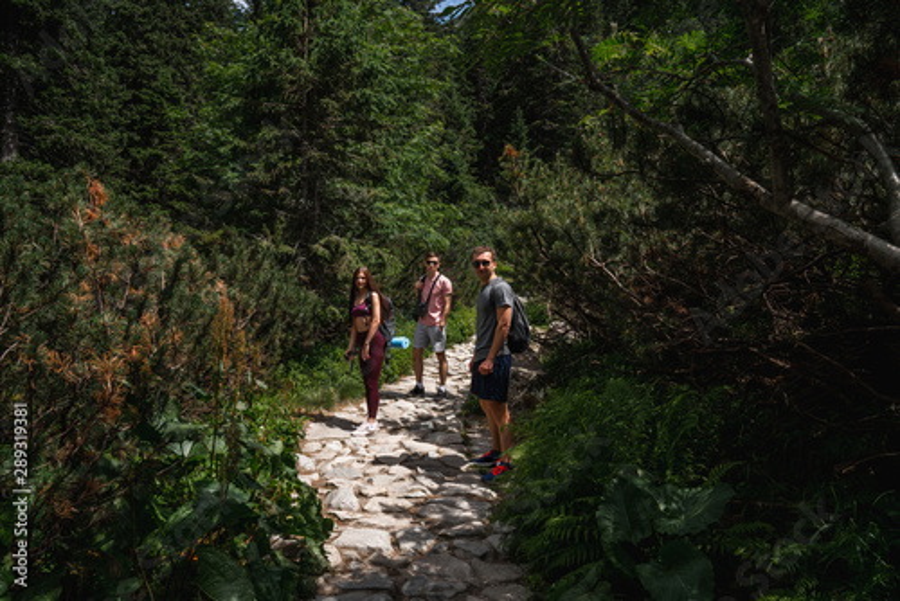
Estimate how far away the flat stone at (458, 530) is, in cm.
371.4
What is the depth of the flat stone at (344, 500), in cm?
421.5
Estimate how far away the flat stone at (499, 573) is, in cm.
313.7
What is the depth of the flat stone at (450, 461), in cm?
535.5
